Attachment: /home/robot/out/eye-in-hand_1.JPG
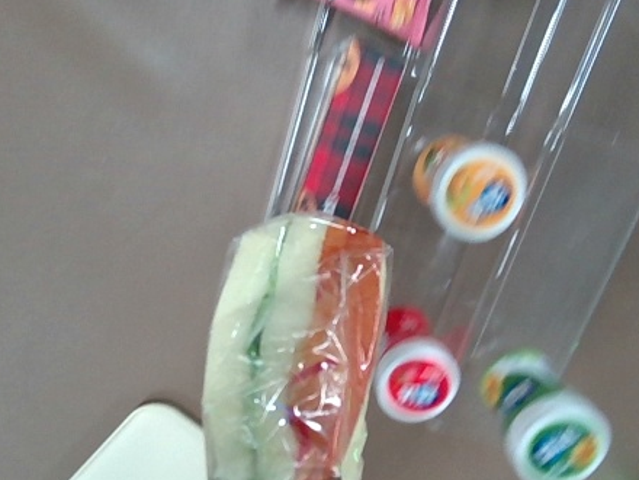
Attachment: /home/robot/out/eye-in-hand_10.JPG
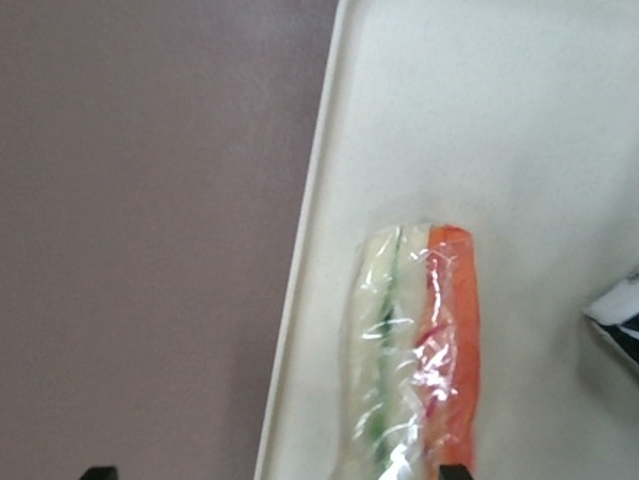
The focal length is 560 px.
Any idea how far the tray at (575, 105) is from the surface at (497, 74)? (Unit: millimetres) 32 millimetres
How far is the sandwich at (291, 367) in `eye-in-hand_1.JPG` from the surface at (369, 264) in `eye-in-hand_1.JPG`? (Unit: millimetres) 40 millimetres
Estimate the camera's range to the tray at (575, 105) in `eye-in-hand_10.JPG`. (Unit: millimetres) 218 millimetres
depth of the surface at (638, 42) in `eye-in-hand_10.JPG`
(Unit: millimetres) 213 millimetres
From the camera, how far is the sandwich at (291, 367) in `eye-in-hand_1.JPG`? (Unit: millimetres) 131 millimetres
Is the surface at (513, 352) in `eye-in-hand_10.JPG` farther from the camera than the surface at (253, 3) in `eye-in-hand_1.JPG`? nope
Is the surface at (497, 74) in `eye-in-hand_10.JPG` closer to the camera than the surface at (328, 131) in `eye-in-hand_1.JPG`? yep
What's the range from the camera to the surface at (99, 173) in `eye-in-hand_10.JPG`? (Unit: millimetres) 246 millimetres
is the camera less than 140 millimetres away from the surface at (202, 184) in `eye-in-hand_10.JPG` nope
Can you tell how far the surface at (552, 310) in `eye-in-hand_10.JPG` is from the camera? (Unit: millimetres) 229 millimetres
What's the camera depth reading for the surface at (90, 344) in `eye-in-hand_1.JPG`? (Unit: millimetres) 552 millimetres
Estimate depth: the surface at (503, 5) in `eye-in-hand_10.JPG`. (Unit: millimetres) 216 millimetres
